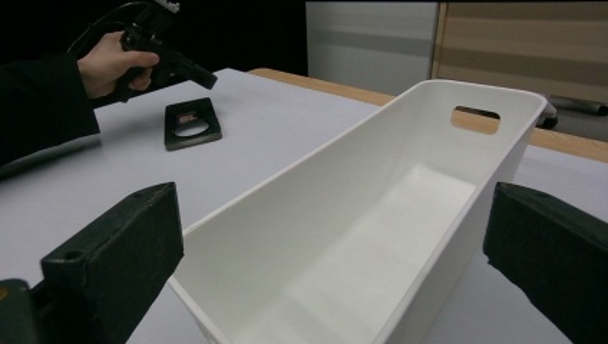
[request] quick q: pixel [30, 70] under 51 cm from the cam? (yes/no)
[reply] yes
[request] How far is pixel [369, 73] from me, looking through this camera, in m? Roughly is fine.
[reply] 1.67 m
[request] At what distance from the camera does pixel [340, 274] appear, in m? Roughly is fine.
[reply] 0.23 m
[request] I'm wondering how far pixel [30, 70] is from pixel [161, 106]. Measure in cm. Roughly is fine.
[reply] 22 cm
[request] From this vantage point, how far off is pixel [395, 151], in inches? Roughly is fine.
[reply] 11 in
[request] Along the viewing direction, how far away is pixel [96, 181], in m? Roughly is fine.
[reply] 0.37 m
